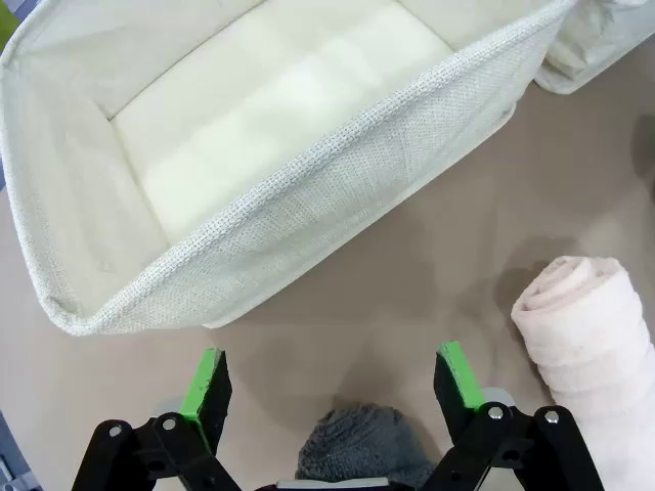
[request] Does the surface at [474, 343] or the surface at [205, 306] sit farther from the camera? Tell me briefly.
[reply] I'd go with the surface at [474, 343].
[request] Say how far the surface at [311, 300] is from the surface at [474, 343]. Tell me briefly.
[reply] ~112mm
[request] I'd like the distance from the camera to the surface at [558, 227]. Tell me briefly.
[reply] It's roughly 227mm from the lens.
[request] Give the 3D distance separating the surface at [104, 141] and the surface at [474, 209]. Tell me briefly.
[reply] About 283mm.
[request] Estimate how far the surface at [205, 306] lies from the surface at [360, 276] in the physical scene. Tell me briefly.
[reply] Best guess: 107mm.
[request] distance camera the surface at [104, 141]
Tell me briefly.
[reply] Somewhere near 249mm.
